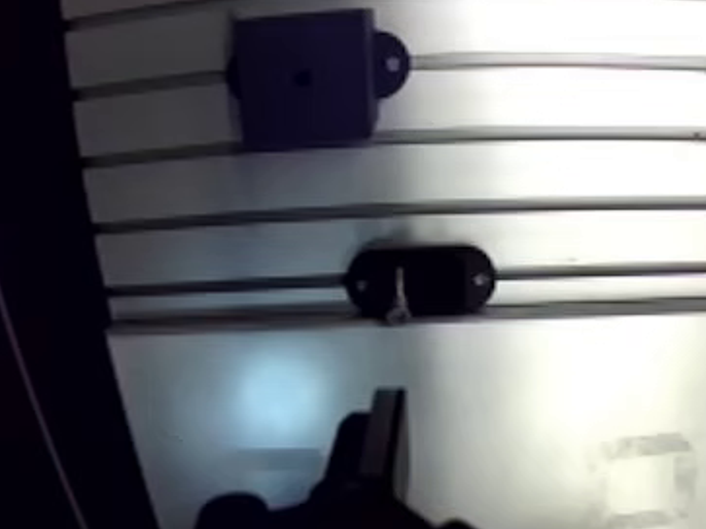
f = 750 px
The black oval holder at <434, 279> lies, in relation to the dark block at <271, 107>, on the right side of it in the image.
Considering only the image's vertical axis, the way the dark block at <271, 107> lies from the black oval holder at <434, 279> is up.
